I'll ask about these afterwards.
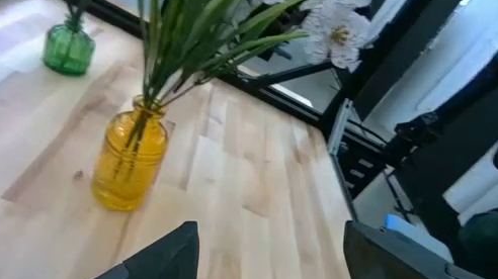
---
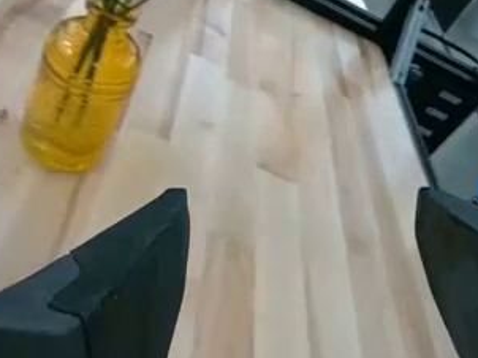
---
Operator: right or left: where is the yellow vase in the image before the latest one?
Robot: left
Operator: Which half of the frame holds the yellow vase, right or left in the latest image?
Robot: left
